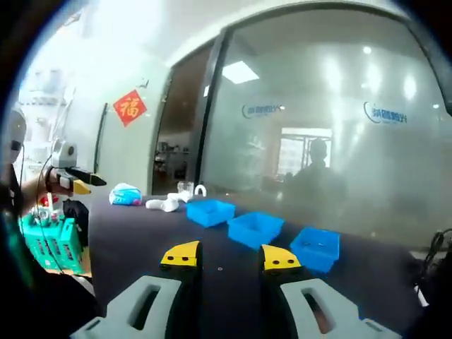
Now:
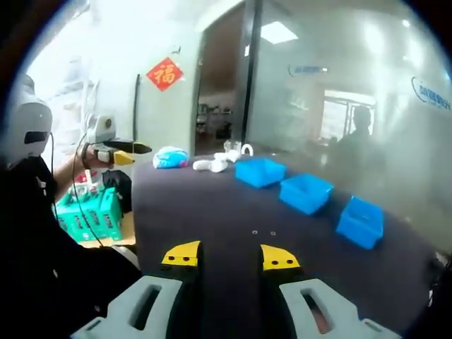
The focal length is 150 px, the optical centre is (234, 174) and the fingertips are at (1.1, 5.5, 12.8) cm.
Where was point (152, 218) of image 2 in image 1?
[106, 252]
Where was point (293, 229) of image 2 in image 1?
[241, 264]
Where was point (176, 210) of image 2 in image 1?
[128, 247]
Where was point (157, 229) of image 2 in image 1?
[112, 264]
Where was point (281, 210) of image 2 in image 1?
[229, 247]
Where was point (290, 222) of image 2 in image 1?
[238, 258]
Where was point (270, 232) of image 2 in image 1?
[218, 268]
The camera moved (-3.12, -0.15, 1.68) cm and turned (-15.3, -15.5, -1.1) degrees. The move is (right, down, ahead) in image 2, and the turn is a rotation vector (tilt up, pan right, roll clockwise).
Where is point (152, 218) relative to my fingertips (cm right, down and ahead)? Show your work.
Same point in image 1: (106, 252)
Lens distortion: too large to triangulate
Estimated depth ≈ 27.6 cm
Right of the camera ≈ -17.3 cm
Down from the camera ≈ 9.4 cm
Offset = (right, down, depth) - fingertips = (-17.3, 9.4, 27.6) - (1.1, 5.5, 12.8) = (-18.4, 3.9, 14.8) cm
Is that point where the fingertips would close? no
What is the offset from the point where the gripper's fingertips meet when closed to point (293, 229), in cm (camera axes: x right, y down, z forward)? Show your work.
Same point in image 1: (241, 264)
Lens distortion: too large to triangulate
Estimated depth ≈ 29.3 cm
Right of the camera ≈ 12.9 cm
Down from the camera ≈ 11.9 cm
Offset = (right, down, depth) - fingertips = (12.9, 11.9, 29.3) - (1.1, 5.5, 12.8) = (11.8, 6.4, 16.5) cm
Is that point where the fingertips would close? no
